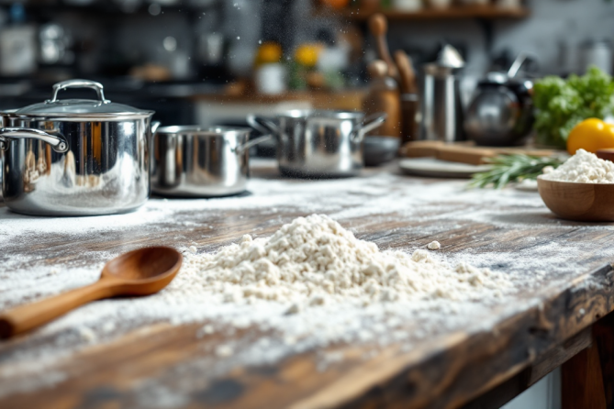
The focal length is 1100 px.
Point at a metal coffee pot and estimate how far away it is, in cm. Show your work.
Location: (441, 98)
Edges: (439, 139), (445, 45)
Size in pixels = sqrt((445 - 439)^2 + (139 - 45)^2) = 94 px
Physical size: about 20.9 cm
Distance from the camera = focal length * physical size / size in pixels = 1100 * 20.9 / 94 = 244.6 cm
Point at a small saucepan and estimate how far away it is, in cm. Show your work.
Location: (318, 141)
Edges: (247, 121), (362, 141)
Size in pixels = sqrt((362 - 247)^2 + (141 - 121)^2) = 117 px
Physical size: about 21.6 cm
Distance from the camera = focal length * physical size / size in pixels = 1100 * 21.6 / 117 = 203.1 cm
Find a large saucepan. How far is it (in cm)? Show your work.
Location: (75, 155)
Edges: (2, 159), (149, 151)
Size in pixels = sqrt((149 - 2)^2 + (159 - 151)^2) = 147 px
Physical size: about 20.6 cm
Distance from the camera = focal length * physical size / size in pixels = 1100 * 20.6 / 147 = 154.1 cm
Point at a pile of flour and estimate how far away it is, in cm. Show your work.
Location: (329, 270)
Edges: (183, 267), (510, 283)
Size in pixels = sqrt((510 - 183)^2 + (283 - 267)^2) = 327 px
Physical size: about 36.7 cm
Distance from the camera = focal length * physical size / size in pixels = 1100 * 36.7 / 327 = 123.5 cm
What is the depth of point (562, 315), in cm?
120.3
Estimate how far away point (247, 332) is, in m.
1.091
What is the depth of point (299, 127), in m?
1.994
